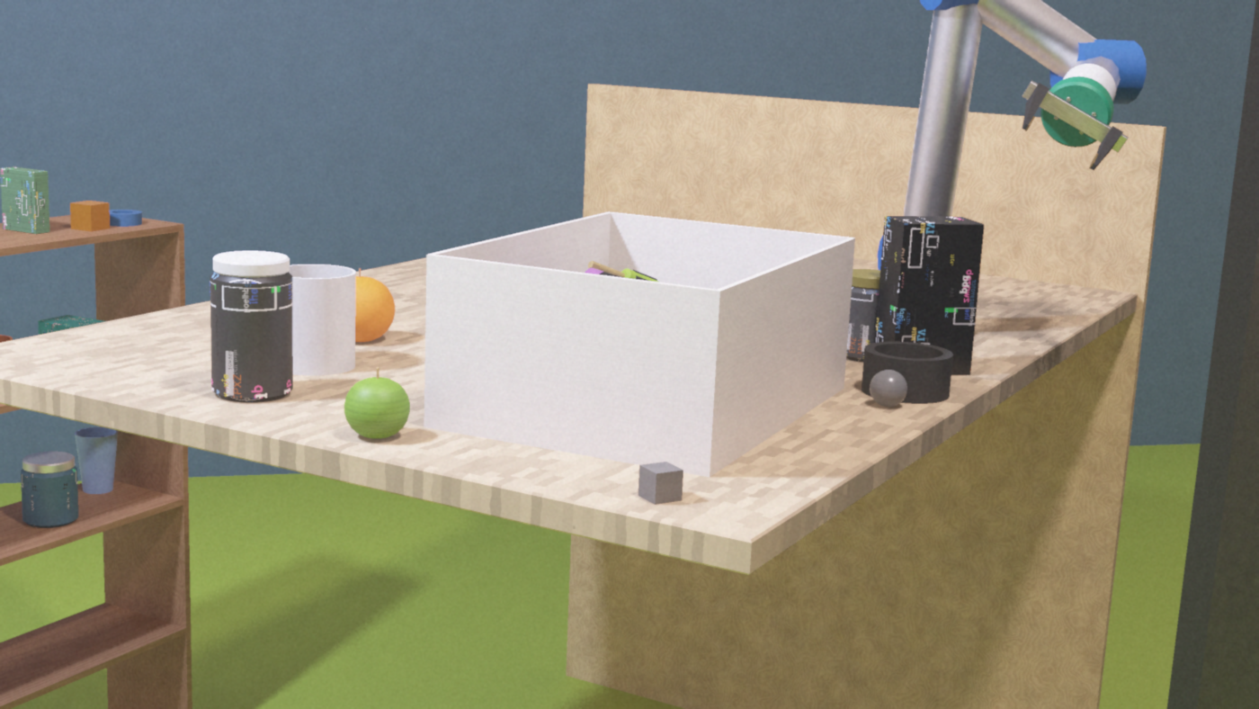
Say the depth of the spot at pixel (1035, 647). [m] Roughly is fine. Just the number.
2.7
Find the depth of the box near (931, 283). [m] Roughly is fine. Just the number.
1.8
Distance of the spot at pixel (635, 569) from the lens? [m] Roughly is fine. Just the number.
3.0
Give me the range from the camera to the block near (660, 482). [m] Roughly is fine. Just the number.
1.4
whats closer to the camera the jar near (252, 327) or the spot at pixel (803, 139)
jar near (252, 327)
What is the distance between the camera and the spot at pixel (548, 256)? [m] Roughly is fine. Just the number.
1.7
